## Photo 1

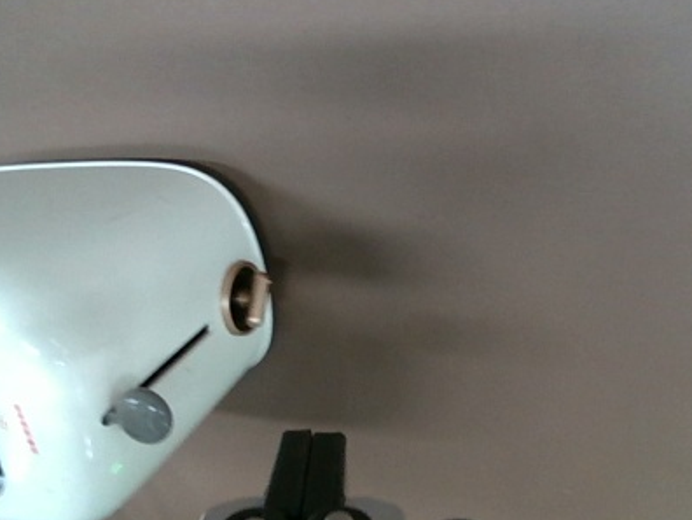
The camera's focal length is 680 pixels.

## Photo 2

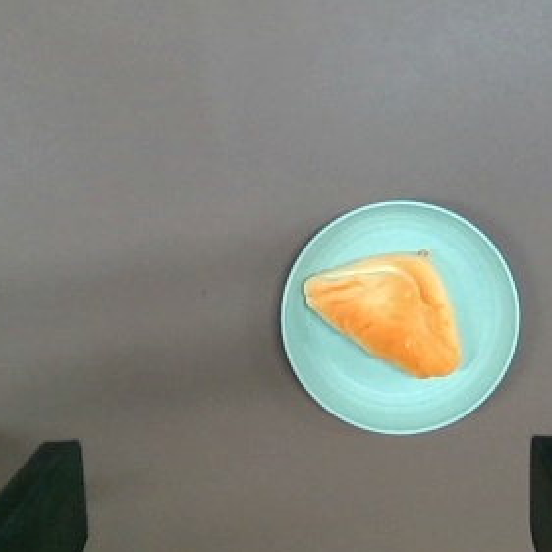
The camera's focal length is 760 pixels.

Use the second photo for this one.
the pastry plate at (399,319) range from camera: 61.3 cm
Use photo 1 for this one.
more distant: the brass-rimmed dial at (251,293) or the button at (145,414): the brass-rimmed dial
